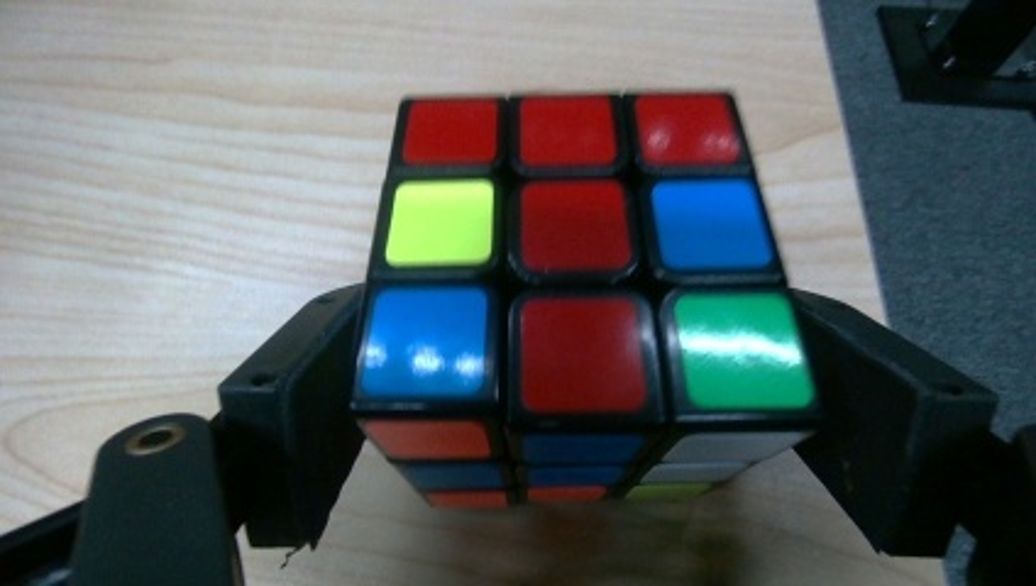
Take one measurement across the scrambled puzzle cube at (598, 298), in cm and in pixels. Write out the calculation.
True size ≈ 4.8 cm
Endpoints: (365, 304), (785, 295)
Size in the image = √((785 - 365)² + (304 - 295)²) = 420 px
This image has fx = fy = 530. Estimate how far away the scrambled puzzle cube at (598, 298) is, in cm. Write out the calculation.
Distance = focal length · true size / size in the image = 530 · 4.8 / 420 = 6.1 cm
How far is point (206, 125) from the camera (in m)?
0.170
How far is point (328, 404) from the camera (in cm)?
7.3
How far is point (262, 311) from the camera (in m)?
0.135
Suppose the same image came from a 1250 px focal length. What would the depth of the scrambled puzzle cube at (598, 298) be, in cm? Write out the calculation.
Distance = focal length · true size / size in the image = 1250 · 4.8 / 420 = 14.3 cm
